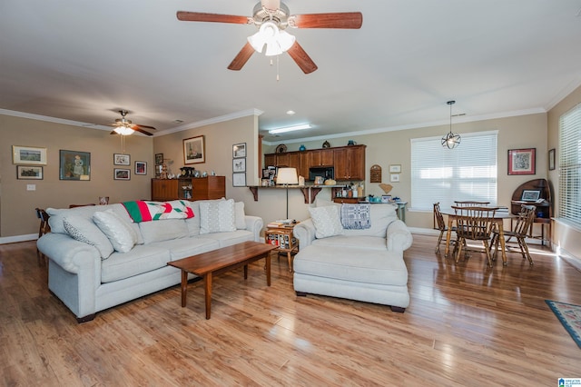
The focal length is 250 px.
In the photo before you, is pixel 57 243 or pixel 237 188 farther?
pixel 237 188

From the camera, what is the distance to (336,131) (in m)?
6.82

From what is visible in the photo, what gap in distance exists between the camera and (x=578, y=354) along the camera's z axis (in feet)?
5.58

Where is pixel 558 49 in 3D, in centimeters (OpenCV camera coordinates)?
(291, -156, 268)

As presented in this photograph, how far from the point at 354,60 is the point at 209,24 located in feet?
5.40

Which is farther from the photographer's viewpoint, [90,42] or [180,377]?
[90,42]

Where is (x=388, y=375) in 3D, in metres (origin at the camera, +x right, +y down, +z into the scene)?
(0.61, 1.13, 1.53)

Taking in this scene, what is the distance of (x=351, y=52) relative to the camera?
2.75 m

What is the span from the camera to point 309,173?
24.6 feet

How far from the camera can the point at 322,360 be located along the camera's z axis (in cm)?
167

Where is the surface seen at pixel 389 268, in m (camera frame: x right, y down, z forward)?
(0.91, 0.69, 2.26)

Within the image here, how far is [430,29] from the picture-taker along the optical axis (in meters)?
2.35

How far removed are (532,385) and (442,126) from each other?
5449 mm

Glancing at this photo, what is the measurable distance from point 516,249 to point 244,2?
5.54m

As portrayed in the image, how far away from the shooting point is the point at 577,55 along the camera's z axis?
9.23 feet

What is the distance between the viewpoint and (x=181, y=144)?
6293 millimetres

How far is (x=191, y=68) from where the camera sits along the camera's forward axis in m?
3.12

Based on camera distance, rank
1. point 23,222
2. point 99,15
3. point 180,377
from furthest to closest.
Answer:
1. point 23,222
2. point 99,15
3. point 180,377

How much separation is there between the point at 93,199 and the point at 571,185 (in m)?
9.50

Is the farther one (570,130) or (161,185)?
(161,185)

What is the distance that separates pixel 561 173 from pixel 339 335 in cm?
485

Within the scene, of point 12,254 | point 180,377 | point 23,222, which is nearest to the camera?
point 180,377

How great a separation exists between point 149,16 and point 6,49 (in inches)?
73.3
